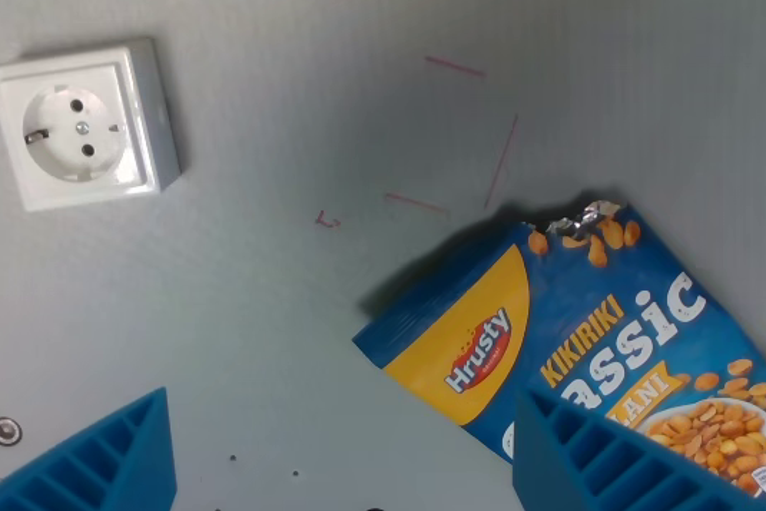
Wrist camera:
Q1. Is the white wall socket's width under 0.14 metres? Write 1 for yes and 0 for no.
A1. 1

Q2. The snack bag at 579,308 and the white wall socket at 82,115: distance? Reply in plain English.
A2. The snack bag at 579,308 and the white wall socket at 82,115 are 0.244 metres apart.

